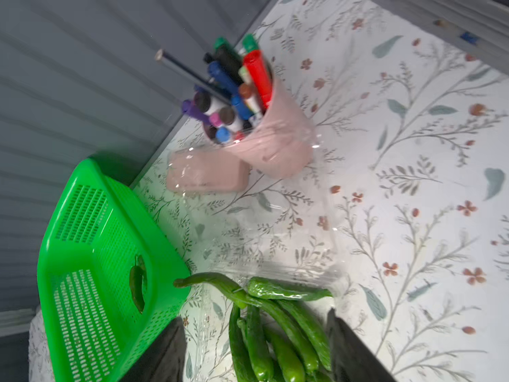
For the pen pot at column 277, row 146 to get to the basket at column 103, row 231, it must be dragged across the image to the left.
In this shot, the vertical image direction of the basket at column 103, row 231 with respect to the pen pot at column 277, row 146 is down.
To reach the pink case at column 202, row 169, the basket at column 103, row 231 would have to move horizontally in the image, toward the right.
